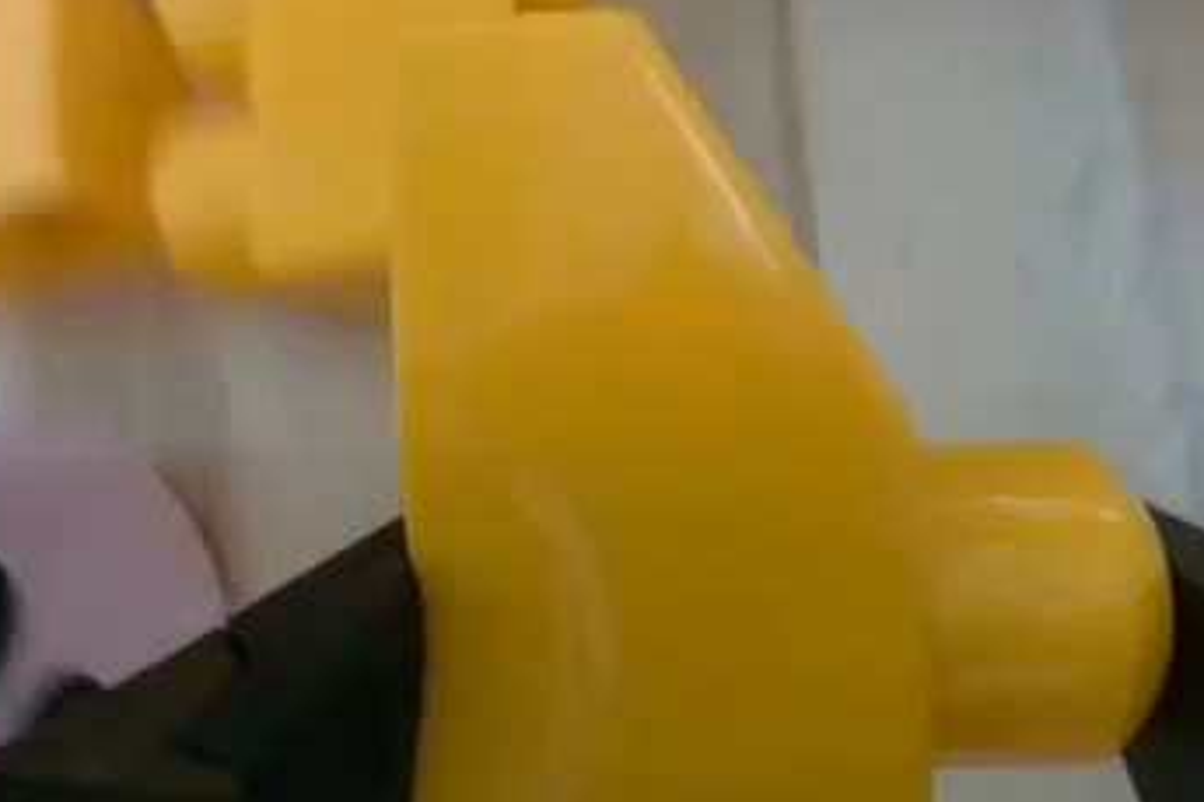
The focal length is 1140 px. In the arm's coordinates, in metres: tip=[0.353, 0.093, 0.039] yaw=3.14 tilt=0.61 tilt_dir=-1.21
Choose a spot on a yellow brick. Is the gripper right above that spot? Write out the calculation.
Yellow brick: pixel (659, 583)
Going straight down, the gripper lands at: (791, 536)
Gap right in the image ≈ -0.005 m
Gap up in the image ≈ -0.005 m
Image right, in the arm's axes = (cos(yaw), sin(yaw)) = (cos(3.14), sin(3.14)) = (-1.000, 0.002)
Image up, in the arm's axes = (-sin(yaw), cos(yaw)) = (-0.002, -1.000)
Move = gap right * image right + gap up * image up = -0.005 * (-1.000, 0.002) + (-0.005) * (-0.002, -1.000) = (0.005, 0.005) m
Goal = tip + move = (0.353, 0.093) + (0.005, 0.005) = (0.358, 0.098) m
Length of the move = sqrt(0.005^2 + 0.005^2) = 0.007 m
Lined up (within 0.02 m)? 0.007 < 0.02, so yes
